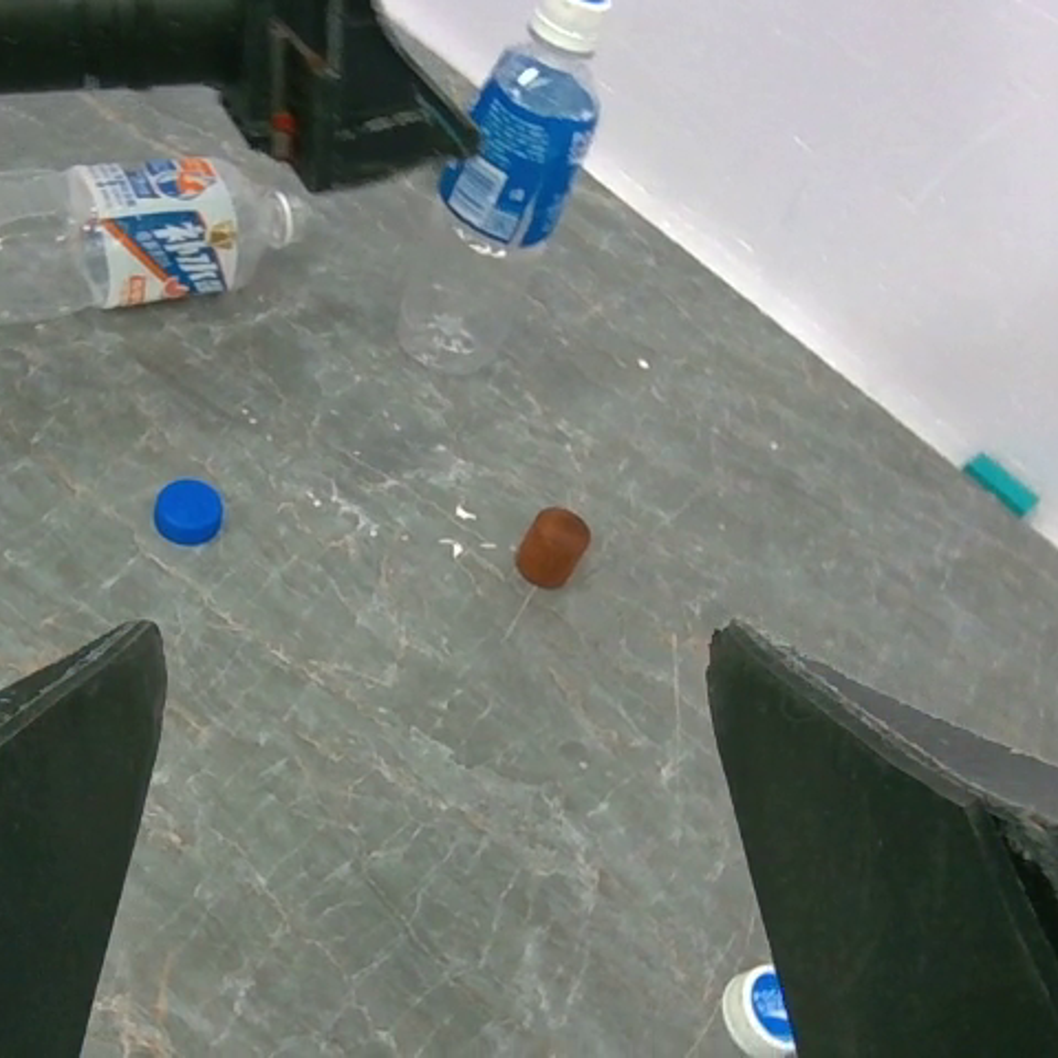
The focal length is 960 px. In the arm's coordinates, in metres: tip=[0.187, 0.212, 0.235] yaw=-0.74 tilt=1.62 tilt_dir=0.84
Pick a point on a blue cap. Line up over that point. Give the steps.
Blue cap: at (186, 516)
Where the gripper would land: (259, 1026)
Error right in the picture ≈ -0.060 m
Error up in the picture ≈ 0.200 m
Picture right, in the arm's axes = (cos(yaw), sin(yaw)) = (cos(-0.74), sin(-0.74)) = (0.738, -0.674)
Picture up, in the arm's axes = (-sin(yaw), cos(yaw)) = (0.674, 0.738)
Move = error right · picture right + error up · picture up = -0.060 · (0.738, -0.674) + 0.200 · (0.674, 0.738) = (0.091, 0.188) m
Goal = tip + move = (0.187, 0.212) + (0.091, 0.188) = (0.278, 0.400) m
Distance to move = √(0.091² + 0.188²) = 0.209 m
Lined up before moving (within 0.02 m)? 0.209 ≥ 0.02, so no
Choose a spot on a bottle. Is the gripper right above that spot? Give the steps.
Bottle: at (89, 236)
Where the gripper would land: (259, 1026)
Error right in the picture ≈ -0.133 m
Error up in the picture ≈ 0.331 m
Picture right, in the arm's axes = (cos(yaw), sin(yaw)) = (cos(-0.74), sin(-0.74)) = (0.738, -0.674)
Picture up, in the arm's axes = (-sin(yaw), cos(yaw)) = (0.674, 0.738)
Move = error right · picture right + error up · picture up = -0.133 · (0.738, -0.674) + 0.331 · (0.674, 0.738) = (0.125, 0.334) m
Goal = tip + move = (0.187, 0.212) + (0.125, 0.334) = (0.312, 0.546) m
Distance to move = √(0.125² + 0.334²) = 0.357 m
Lined up (within 0.02 m)? 0.357 ≥ 0.02, so no
